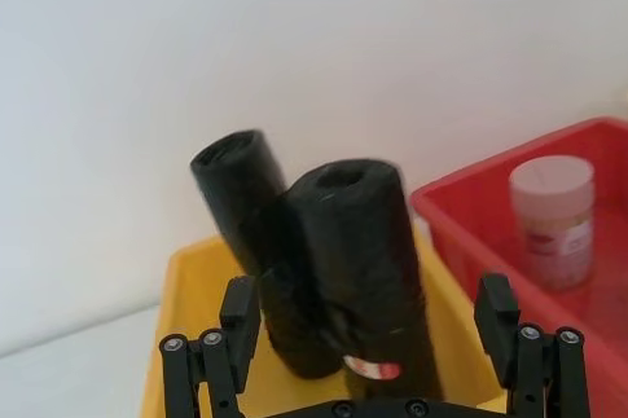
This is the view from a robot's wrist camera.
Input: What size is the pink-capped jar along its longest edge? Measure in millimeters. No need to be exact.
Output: 95 mm
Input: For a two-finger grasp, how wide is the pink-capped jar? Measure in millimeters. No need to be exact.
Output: 51 mm
